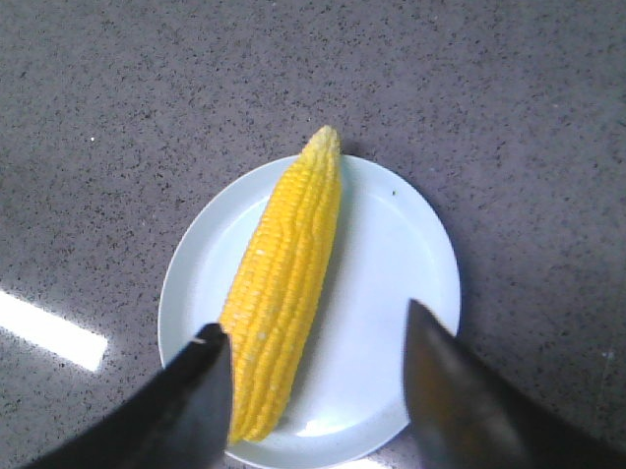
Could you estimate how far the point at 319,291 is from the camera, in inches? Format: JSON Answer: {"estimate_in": 10.7}
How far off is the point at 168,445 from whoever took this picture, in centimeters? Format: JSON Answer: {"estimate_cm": 7.2}
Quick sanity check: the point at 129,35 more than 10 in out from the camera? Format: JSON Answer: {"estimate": true}
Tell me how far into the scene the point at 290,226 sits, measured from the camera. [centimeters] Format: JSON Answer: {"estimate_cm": 26.7}
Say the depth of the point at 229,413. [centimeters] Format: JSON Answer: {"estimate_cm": 11.2}
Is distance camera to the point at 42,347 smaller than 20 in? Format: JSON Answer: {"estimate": true}
